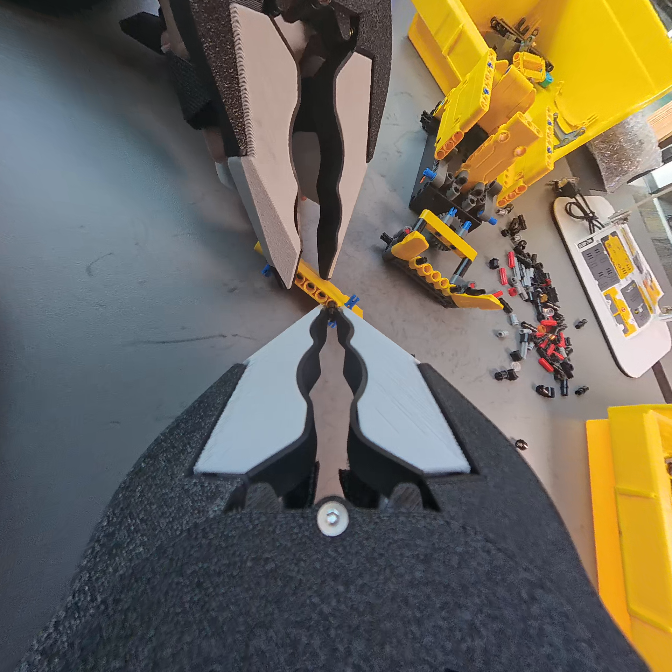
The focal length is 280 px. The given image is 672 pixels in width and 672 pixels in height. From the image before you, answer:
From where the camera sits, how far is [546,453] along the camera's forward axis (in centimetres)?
23.4

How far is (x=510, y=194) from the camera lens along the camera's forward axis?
8.44 inches

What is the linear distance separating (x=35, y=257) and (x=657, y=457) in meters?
0.395

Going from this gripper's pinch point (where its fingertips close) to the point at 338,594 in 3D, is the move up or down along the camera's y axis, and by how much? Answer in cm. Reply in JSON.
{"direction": "down", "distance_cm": 5.4}

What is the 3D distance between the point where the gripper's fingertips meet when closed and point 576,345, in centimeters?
28.4

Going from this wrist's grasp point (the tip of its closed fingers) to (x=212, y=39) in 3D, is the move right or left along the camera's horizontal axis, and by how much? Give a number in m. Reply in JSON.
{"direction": "left", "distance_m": 0.038}

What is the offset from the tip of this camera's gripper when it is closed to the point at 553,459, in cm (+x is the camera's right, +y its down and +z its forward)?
(18.2, 11.8, 8.3)

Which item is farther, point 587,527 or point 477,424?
point 587,527

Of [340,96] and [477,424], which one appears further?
[340,96]

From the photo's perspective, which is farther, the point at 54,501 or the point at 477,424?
the point at 54,501

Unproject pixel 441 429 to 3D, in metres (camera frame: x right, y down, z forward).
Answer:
(0.027, 0.024, 0.073)

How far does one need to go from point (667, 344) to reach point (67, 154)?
622 mm

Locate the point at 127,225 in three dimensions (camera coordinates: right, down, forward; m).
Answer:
(-0.106, -0.056, 0.144)

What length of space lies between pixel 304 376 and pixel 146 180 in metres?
0.146

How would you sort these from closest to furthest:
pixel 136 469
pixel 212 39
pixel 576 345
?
pixel 136 469 < pixel 212 39 < pixel 576 345

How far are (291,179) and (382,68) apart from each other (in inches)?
2.84

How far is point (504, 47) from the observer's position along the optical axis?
32.7 centimetres

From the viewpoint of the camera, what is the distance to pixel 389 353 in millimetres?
100

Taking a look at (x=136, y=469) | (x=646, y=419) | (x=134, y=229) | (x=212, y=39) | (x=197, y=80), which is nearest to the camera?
(x=136, y=469)

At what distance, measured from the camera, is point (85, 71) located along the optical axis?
152 mm

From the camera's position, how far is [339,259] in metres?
0.193

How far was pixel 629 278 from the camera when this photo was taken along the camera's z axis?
13.67 inches

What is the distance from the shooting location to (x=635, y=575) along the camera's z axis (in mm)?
193

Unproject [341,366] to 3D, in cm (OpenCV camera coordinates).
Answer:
(0.3, 1.9, 17.5)

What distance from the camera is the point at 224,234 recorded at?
6.43 inches

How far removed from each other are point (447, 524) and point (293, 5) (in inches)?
6.74

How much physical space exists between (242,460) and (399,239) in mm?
175
